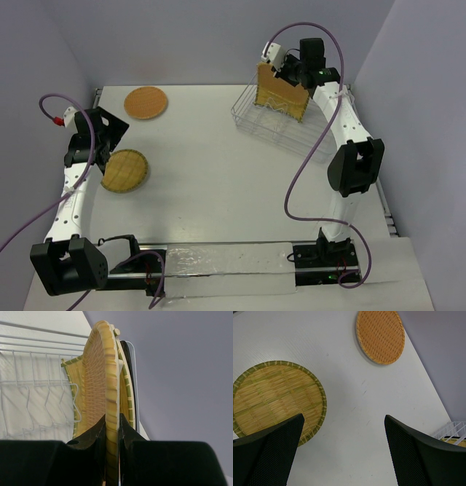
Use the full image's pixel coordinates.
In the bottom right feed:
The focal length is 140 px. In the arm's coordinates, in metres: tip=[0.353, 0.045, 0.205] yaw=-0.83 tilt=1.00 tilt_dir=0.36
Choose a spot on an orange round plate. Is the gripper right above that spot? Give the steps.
Orange round plate: at (380, 334)
Where the gripper would land: (304, 408)
Offset right in the image ≈ 0.209 m
Offset up in the image ≈ 0.211 m
Image right, in the arm's axes = (cos(yaw), sin(yaw)) = (cos(-0.83), sin(-0.83)) = (0.675, -0.738)
Image up, in the arm's axes = (-sin(yaw), cos(yaw)) = (0.738, 0.675)
Move = offset right · image right + offset up · image up = 0.209 · (0.675, -0.738) + 0.211 · (0.738, 0.675) = (0.297, -0.012) m
New position = tip + move = (0.353, 0.045) + (0.297, -0.012) = (0.650, 0.033) m
Length of the move = √(0.297² + (-0.012)²) = 0.297 m
Lined up (within 0.02 m)? 0.297 ≥ 0.02, so no
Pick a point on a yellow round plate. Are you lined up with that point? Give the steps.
Yellow round plate: at (276, 402)
Where the gripper would land: (304, 408)
Offset right in the image ≈ -0.053 m
Offset up in the image ≈ 0.013 m
Image right, in the arm's axes = (cos(yaw), sin(yaw)) = (cos(-0.83), sin(-0.83)) = (0.675, -0.738)
Image up, in the arm's axes = (-sin(yaw), cos(yaw)) = (0.738, 0.675)
Move = offset right · image right + offset up · image up = -0.053 · (0.675, -0.738) + 0.013 · (0.738, 0.675) = (-0.026, 0.048) m
New position = tip + move = (0.353, 0.045) + (-0.026, 0.048) = (0.327, 0.093) m
Length of the move = √((-0.026)² + 0.048²) = 0.055 m
Lined up (within 0.02 m)? 0.055 ≥ 0.02, so no
